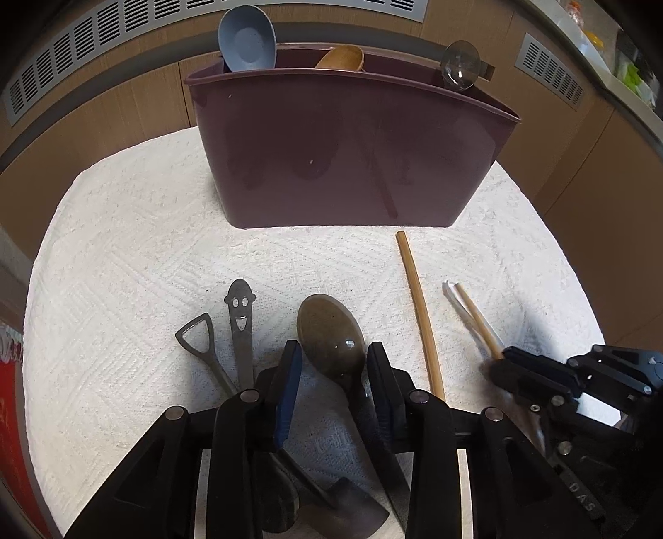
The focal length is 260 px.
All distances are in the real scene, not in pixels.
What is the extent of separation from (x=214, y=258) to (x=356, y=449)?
13.5 centimetres

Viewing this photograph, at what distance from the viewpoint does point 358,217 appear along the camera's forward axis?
16.4 cm

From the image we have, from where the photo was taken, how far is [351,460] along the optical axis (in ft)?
0.327

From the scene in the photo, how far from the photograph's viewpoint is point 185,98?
0.678ft

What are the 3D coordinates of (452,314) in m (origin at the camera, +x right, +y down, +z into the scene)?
(0.074, 0.022, 0.145)

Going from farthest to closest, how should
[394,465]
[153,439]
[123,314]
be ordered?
1. [123,314]
2. [394,465]
3. [153,439]

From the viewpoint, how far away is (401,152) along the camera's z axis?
120mm

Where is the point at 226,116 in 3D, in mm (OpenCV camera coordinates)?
(-48, -74, 91)

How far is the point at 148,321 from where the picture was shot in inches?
4.75

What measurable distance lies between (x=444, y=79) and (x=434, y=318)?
16.9 cm

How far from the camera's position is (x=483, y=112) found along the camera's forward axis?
95 mm

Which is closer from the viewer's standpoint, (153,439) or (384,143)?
(153,439)

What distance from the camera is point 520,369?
106 mm

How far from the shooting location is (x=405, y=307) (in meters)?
0.144

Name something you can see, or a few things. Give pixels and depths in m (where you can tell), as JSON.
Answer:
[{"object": "maroon plastic utensil caddy", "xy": [348, 149], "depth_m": 0.117}, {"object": "wooden spoon", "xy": [341, 57]}, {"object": "blue plastic spoon", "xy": [247, 42]}]

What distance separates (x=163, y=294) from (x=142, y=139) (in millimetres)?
255

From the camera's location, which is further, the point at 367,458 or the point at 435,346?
the point at 435,346

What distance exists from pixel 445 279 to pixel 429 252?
22mm
